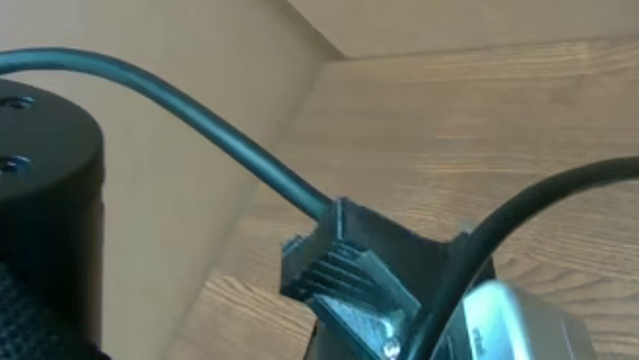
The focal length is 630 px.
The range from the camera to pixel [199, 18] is 94 centimetres.
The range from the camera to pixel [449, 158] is 71 centimetres.
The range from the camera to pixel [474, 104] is 73 centimetres.
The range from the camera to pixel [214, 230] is 98 centimetres.
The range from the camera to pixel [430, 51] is 85 centimetres.
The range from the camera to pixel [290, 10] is 101 centimetres.
